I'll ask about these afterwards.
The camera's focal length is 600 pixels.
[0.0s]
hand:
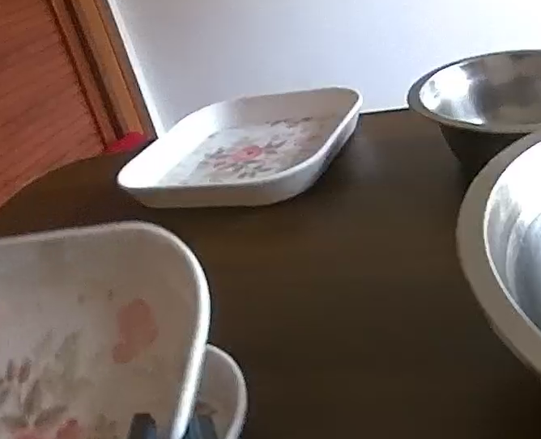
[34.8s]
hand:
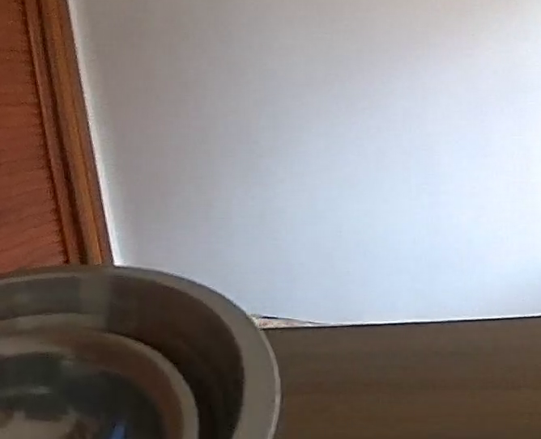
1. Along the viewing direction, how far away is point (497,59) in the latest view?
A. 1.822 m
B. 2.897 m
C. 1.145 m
A
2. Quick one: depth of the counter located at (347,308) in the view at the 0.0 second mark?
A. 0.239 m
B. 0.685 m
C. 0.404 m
A
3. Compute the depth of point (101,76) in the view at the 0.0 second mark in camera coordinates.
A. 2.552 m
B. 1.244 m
B
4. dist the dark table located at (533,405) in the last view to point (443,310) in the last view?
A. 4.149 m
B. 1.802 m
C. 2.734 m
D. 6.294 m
B
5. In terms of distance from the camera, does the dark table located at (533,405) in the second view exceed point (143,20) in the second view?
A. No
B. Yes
A
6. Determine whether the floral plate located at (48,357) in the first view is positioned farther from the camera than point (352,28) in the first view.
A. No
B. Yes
A
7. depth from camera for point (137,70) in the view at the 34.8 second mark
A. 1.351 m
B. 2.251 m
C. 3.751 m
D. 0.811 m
B
